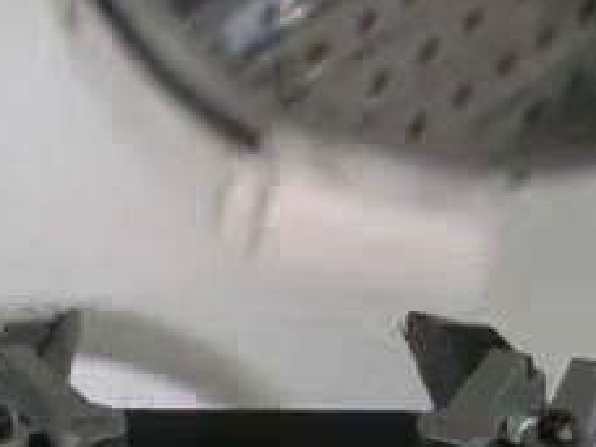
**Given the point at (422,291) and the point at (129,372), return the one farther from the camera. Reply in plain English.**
Ranking the point at (422,291) and the point at (129,372) by depth, the farther comes out as the point at (422,291).

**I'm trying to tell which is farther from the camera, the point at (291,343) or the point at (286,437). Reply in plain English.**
Of the point at (291,343) and the point at (286,437), the one sitting further away is the point at (291,343).

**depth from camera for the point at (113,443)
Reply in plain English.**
The point at (113,443) sits 14.8 centimetres from the camera.

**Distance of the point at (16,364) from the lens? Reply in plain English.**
The point at (16,364) is at a depth of 17.1 centimetres.

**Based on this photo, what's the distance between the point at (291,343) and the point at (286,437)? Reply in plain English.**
Measured in 3D, the distance from the point at (291,343) to the point at (286,437) is 31.5 centimetres.

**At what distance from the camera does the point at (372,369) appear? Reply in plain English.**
The point at (372,369) appears at a camera distance of 49.0 centimetres.

